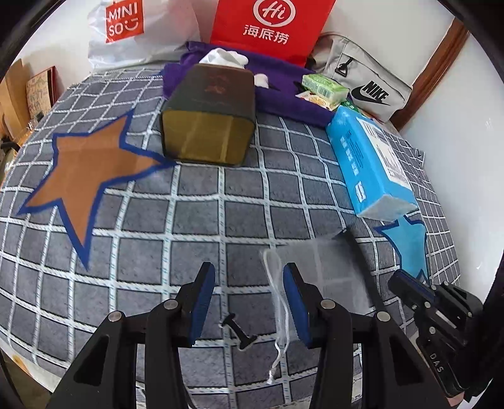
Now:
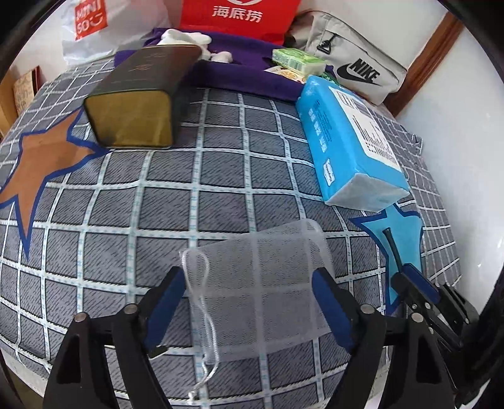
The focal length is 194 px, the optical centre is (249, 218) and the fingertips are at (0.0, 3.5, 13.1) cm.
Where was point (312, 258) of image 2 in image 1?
[351, 258]
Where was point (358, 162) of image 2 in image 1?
[384, 186]
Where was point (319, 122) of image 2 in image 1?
[351, 149]
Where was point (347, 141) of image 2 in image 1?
[375, 168]
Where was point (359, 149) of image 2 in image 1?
[384, 175]
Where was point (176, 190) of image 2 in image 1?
[252, 204]
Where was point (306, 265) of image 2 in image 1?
[349, 264]
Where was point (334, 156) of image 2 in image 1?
[365, 180]
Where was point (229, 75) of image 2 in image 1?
[274, 101]
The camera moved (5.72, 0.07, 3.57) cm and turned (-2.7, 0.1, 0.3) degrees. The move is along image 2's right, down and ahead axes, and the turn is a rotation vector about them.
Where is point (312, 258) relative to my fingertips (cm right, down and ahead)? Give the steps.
Match in image 1: (351, 258)
Lens distortion: too large to triangulate
Depth by eye ≈ 14.4 cm
Right of the camera ≈ 4.9 cm
Down from the camera ≈ 3.1 cm
From the fingertips = (right, down, depth) - fingertips = (4.9, 3.1, 14.4) - (0.0, 3.5, 13.1) = (4.9, -0.4, 1.3) cm
Between the fingers? maybe
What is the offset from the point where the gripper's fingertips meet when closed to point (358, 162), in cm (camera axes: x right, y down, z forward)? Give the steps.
Match in image 1: (384, 186)
Lens distortion: too large to triangulate
Depth by eye ≈ 12.6 cm
Right of the camera ≈ 8.3 cm
Down from the camera ≈ -4.3 cm
From the fingertips = (right, down, depth) - fingertips = (8.3, -4.3, 12.6) - (0.0, 3.5, 13.1) = (8.3, -7.8, -0.5) cm
Between the fingers? no
